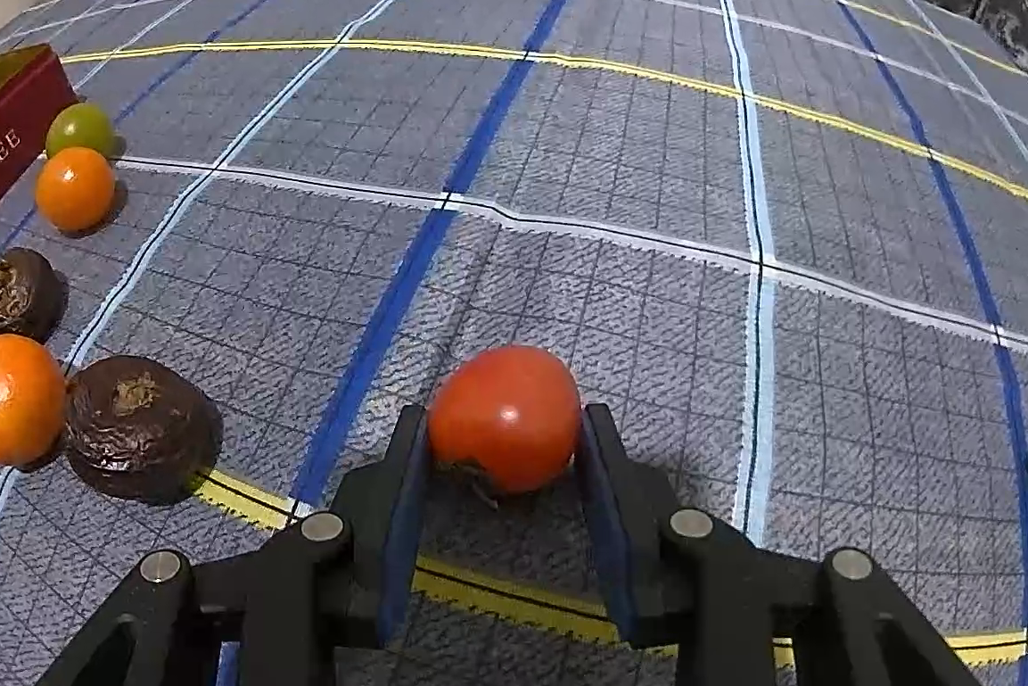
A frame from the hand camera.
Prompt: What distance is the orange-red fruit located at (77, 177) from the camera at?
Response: In this image, the depth of the orange-red fruit located at (77, 177) is roughly 16.5 cm.

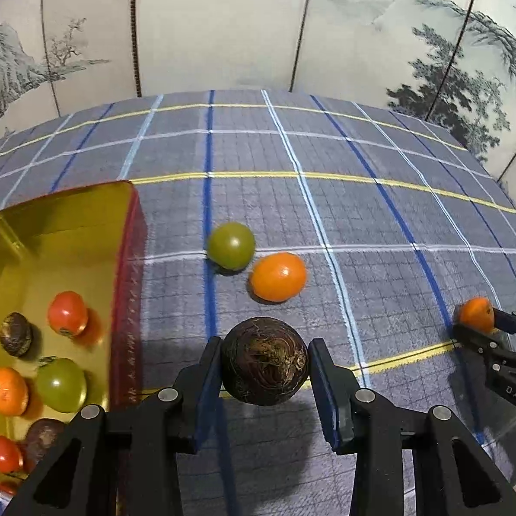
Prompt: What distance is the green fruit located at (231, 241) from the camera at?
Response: In this image, the depth of the green fruit located at (231, 241) is roughly 18.4 cm.

